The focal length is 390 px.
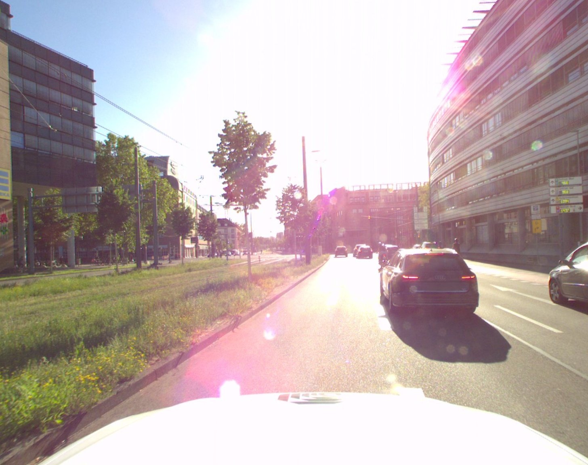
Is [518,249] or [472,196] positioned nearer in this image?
[518,249]

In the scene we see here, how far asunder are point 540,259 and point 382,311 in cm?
2605

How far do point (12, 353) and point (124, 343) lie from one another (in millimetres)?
1676

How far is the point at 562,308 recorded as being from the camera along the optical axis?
8.82m

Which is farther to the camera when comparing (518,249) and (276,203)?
(518,249)

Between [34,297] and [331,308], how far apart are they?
1301 cm

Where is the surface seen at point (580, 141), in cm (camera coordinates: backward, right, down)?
(-2608, 1943, -603)

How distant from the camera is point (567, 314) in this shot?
8007 mm

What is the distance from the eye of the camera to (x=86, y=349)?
5.66 metres

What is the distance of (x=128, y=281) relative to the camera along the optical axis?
73.8 feet

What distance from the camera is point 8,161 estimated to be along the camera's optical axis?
4097cm

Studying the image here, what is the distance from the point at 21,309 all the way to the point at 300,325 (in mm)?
9770

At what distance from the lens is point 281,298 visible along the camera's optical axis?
38.3 feet

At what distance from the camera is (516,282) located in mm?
14760

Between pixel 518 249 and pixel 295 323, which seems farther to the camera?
pixel 518 249

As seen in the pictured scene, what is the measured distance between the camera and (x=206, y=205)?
59745mm

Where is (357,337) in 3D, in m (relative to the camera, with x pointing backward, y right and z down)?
(-6.47, 1.06, 1.74)

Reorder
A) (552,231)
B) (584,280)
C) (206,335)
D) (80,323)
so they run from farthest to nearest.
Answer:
(552,231) > (584,280) > (80,323) > (206,335)

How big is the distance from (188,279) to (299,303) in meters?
14.4

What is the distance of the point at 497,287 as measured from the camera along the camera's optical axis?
1320 centimetres

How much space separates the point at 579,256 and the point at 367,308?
496 centimetres

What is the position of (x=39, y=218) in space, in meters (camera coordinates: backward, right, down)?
(-37.09, -23.50, -1.19)

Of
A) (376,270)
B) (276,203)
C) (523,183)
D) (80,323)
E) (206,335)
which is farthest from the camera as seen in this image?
(523,183)
